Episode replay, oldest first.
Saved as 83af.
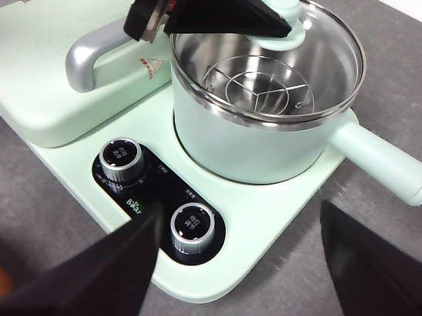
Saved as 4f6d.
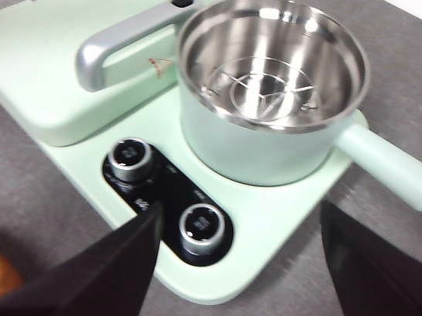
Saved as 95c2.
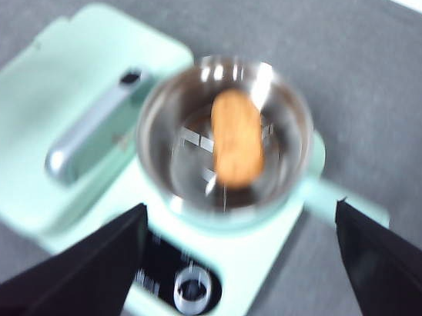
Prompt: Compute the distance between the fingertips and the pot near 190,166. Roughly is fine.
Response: 22 centimetres

